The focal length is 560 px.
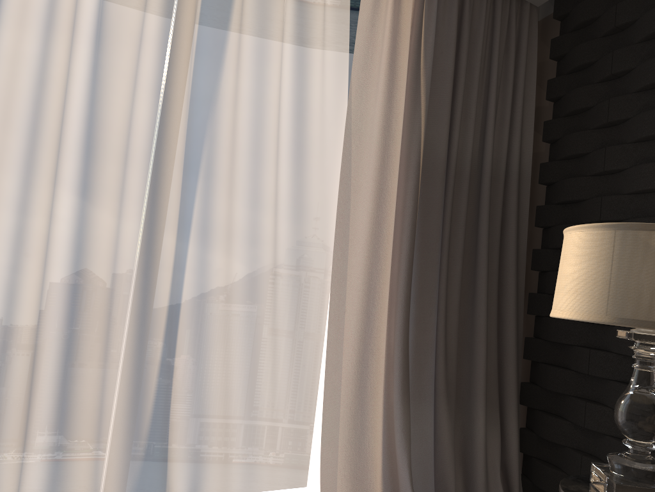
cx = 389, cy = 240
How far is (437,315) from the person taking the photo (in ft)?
7.66

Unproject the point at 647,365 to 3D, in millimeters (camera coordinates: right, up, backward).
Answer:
(621, -300, -1353)

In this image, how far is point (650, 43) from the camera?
2148 mm

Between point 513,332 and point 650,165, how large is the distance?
2.99ft

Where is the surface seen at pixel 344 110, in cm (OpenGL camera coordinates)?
(-18, 51, -222)

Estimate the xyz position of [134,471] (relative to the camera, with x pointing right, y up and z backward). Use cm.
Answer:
(-80, -73, -177)

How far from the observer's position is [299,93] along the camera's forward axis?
2.12 metres

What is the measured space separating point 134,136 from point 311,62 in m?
0.69

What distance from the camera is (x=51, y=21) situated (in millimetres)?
1638

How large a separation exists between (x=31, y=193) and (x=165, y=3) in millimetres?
763

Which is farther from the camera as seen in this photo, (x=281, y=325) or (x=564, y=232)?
(x=281, y=325)

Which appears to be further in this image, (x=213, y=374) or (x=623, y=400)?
(x=213, y=374)

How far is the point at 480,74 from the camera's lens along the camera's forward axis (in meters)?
2.61

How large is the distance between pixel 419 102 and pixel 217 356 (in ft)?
4.13

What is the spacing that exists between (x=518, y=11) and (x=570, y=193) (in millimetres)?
1016

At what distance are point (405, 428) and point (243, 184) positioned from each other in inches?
42.6

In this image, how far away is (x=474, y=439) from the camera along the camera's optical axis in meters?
2.29

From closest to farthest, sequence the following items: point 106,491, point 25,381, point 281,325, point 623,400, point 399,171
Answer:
point 623,400 < point 25,381 < point 106,491 < point 281,325 < point 399,171

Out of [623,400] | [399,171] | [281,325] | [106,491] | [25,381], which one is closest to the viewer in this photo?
[623,400]

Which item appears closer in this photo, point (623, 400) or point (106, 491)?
point (623, 400)

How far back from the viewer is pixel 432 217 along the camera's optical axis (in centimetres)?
235

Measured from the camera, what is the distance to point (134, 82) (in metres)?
1.77

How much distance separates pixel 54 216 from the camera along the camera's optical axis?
1.70m
